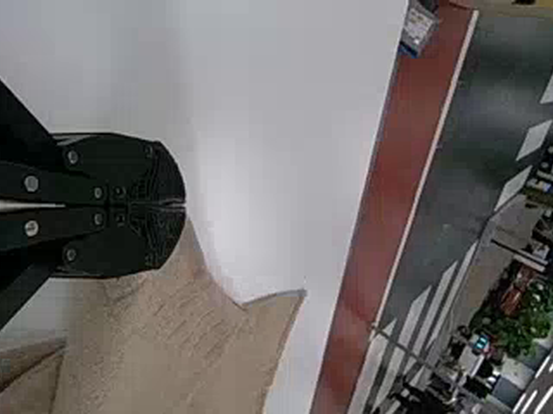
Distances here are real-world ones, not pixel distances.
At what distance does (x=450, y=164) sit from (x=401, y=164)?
1087mm

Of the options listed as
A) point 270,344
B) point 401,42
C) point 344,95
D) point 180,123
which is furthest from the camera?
point 401,42

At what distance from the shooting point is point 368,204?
2.486 m

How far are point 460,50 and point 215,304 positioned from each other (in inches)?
109.70

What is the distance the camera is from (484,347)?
23.428 ft

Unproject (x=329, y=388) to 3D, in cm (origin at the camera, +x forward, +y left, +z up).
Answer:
(354.3, -50.8, -174.7)

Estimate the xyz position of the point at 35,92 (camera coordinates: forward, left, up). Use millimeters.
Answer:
(239, 145, 70)

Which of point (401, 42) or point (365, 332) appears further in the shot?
point (365, 332)

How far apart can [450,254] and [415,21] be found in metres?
4.005

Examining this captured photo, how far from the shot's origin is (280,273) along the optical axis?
1.646 feet

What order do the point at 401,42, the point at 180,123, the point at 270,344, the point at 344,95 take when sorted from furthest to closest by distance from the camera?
the point at 401,42 → the point at 270,344 → the point at 344,95 → the point at 180,123

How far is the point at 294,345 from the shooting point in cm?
62.3

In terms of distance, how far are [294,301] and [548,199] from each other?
8766 millimetres

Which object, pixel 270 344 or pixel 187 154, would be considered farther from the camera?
pixel 270 344

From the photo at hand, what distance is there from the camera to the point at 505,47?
3.171 m

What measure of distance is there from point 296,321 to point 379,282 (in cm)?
291.2

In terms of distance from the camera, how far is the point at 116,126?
0.916 ft

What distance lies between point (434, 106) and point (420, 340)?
15.208 ft

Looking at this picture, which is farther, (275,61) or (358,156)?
(358,156)

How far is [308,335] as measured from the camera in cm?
64.1

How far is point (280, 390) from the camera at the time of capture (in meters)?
0.658

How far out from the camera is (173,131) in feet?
1.020

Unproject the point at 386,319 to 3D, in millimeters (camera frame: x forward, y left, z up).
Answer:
(3975, -1195, -1232)
